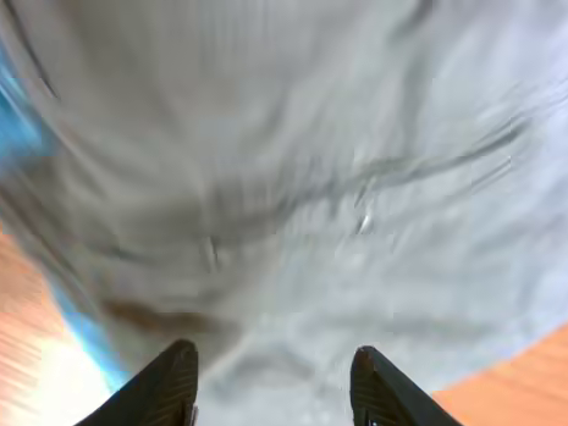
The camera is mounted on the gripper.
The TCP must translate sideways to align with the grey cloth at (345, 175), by four centimetres right.
